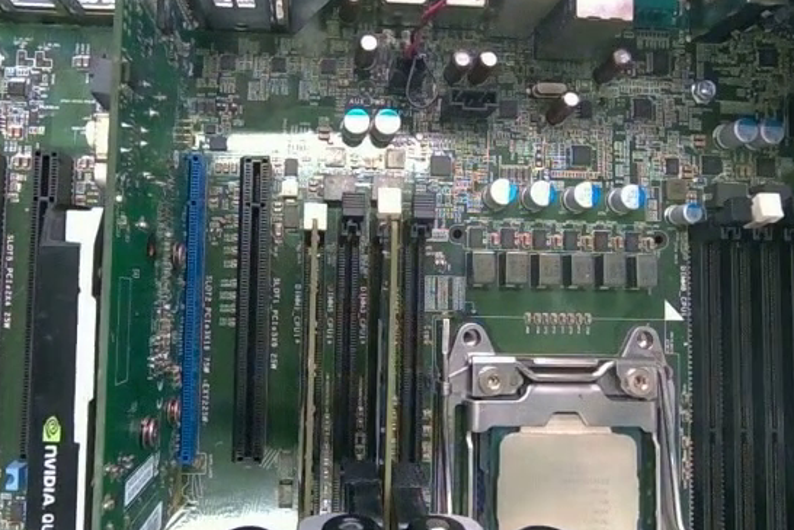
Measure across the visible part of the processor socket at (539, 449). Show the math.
True size: about 7.6 cm
Opposite edges: (437, 447), (680, 452)
Apparent size = sqrt((680 - 437)^2 + (452 - 447)^2) = 243 px
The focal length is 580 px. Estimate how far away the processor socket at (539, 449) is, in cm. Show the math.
Distance from the camera = focal length * true size / apparent size = 580 * 7.6 / 243 = 18.1 cm
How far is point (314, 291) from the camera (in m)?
0.17
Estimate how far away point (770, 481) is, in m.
0.18
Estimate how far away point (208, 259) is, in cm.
17.7
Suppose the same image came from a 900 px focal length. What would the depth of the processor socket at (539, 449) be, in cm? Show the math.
Distance from the camera = focal length * true size / apparent size = 900 * 7.6 / 243 = 28.1 cm
